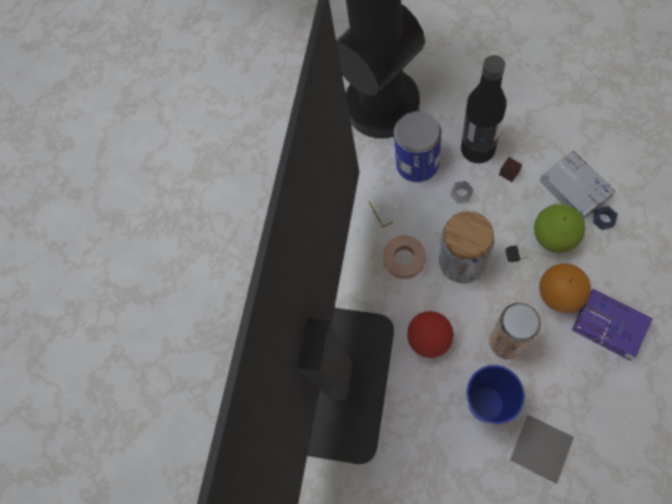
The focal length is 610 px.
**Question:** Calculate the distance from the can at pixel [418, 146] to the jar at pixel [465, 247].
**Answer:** 18.3 centimetres

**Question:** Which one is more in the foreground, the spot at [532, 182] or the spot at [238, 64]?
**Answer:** The spot at [532, 182]

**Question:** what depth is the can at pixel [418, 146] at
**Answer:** 92.3 centimetres

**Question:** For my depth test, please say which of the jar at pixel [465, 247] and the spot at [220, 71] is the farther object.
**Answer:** The spot at [220, 71]

